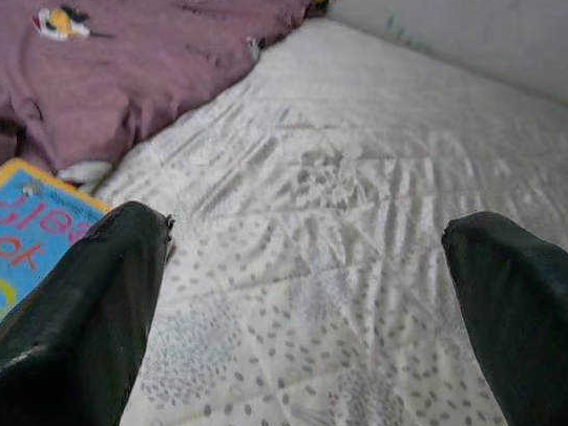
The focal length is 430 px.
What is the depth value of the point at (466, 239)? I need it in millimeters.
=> 93
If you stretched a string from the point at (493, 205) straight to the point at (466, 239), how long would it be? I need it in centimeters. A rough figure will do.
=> 66
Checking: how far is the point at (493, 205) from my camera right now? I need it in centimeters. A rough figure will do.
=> 68
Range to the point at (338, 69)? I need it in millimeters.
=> 993
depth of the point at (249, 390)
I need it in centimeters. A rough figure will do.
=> 33
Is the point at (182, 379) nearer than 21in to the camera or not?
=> yes
